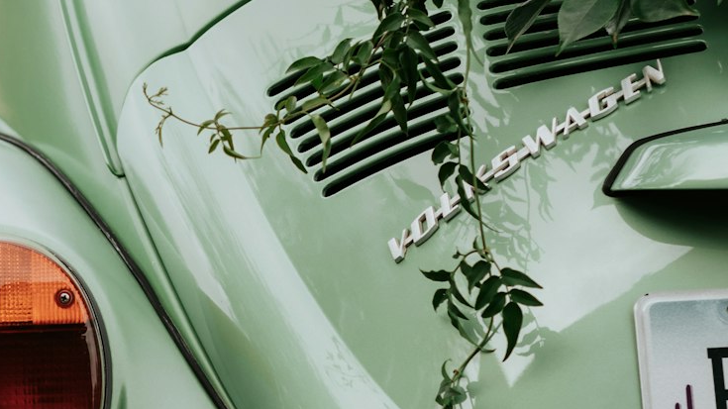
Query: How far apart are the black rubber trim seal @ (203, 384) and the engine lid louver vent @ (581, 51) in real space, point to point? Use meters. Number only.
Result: 0.37
